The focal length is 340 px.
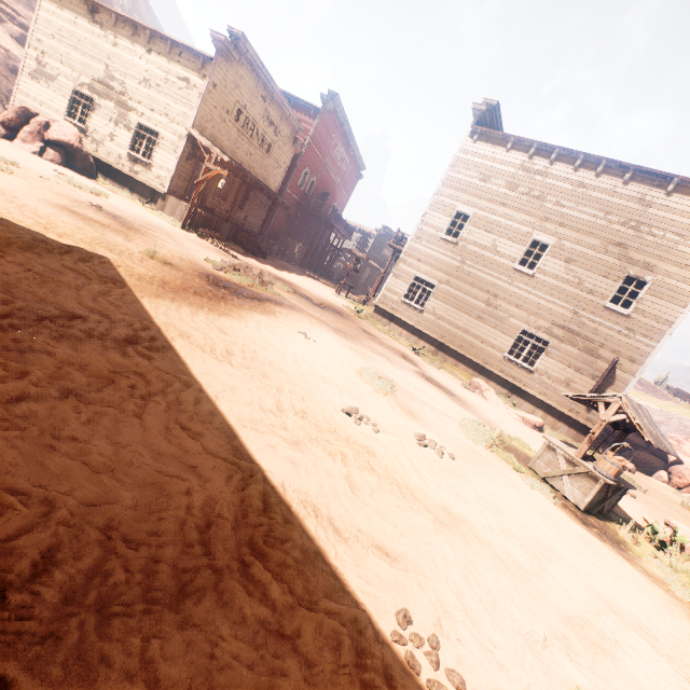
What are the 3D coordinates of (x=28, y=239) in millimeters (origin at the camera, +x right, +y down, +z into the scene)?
(-4951, -1645, 5398)

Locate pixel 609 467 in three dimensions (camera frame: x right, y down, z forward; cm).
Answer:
(506, 234, 659)

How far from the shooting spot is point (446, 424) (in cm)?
746

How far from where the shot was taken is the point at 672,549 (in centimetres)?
685

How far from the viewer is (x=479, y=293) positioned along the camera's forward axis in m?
17.1

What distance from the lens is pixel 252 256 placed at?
64.8ft

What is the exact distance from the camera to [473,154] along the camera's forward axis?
17.6 meters

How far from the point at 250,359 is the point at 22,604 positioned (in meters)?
3.97

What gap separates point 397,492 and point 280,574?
185 cm

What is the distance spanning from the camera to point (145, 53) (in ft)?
52.6

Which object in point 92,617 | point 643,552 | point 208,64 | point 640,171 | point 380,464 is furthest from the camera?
point 208,64

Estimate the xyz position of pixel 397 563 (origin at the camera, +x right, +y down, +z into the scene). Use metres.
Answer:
(0.44, 1.83, 2.88)

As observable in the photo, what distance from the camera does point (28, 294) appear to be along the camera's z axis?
389cm

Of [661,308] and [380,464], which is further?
[661,308]

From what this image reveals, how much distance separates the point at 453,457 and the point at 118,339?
199 inches

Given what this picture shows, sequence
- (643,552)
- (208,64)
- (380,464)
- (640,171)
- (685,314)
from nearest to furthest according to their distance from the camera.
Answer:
(380,464) → (643,552) → (685,314) → (640,171) → (208,64)

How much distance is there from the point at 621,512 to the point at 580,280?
1043 centimetres

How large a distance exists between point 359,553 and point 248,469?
3.82 feet

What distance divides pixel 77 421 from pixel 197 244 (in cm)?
1272

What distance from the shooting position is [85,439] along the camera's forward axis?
8.18ft

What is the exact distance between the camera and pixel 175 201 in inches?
654

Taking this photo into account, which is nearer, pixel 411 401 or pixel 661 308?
pixel 411 401

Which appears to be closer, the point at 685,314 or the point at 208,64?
the point at 685,314
